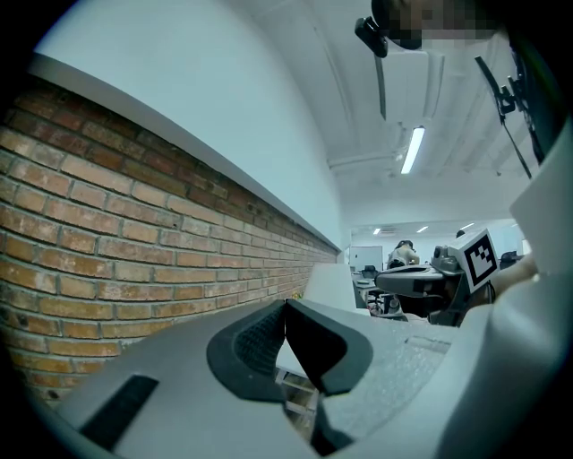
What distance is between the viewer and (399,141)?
1742 mm

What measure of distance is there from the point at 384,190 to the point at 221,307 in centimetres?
418.7

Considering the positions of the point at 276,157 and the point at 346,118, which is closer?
the point at 276,157

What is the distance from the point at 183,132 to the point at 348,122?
240.4 centimetres

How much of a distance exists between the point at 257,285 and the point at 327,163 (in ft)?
7.39

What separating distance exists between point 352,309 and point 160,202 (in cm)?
74.4

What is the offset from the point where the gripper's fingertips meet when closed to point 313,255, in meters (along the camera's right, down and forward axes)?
(0.338, 0.231, 1.531)

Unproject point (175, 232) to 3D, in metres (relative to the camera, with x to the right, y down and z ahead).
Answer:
(-0.371, 0.002, 0.388)

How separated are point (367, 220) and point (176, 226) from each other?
3.89 meters

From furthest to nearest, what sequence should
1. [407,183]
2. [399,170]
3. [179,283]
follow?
[407,183], [399,170], [179,283]

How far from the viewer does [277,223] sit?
957mm

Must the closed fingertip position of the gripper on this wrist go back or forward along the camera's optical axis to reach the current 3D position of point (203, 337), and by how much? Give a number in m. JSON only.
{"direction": "back", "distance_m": 0.059}

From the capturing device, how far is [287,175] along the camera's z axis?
0.81 m

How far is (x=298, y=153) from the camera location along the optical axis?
3.278 ft

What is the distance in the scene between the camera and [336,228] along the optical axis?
94.39 inches

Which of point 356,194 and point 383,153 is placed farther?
point 356,194

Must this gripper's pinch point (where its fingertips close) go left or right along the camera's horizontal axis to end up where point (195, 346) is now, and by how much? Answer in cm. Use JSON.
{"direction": "left", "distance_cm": 4.8}

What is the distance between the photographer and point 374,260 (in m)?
4.05

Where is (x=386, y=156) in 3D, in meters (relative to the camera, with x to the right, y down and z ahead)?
(1.662, -1.249, 1.777)

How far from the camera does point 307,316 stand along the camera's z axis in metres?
0.08

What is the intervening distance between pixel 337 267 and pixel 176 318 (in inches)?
23.63

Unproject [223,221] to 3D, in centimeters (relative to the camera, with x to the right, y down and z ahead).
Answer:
(-27.3, -4.4, 56.6)

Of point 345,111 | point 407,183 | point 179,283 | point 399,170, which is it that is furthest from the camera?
point 407,183

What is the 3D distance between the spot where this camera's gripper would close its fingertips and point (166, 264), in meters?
0.47

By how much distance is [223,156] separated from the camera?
0.40 meters

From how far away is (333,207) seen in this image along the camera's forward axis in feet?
7.52

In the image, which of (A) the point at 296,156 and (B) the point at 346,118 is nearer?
(A) the point at 296,156
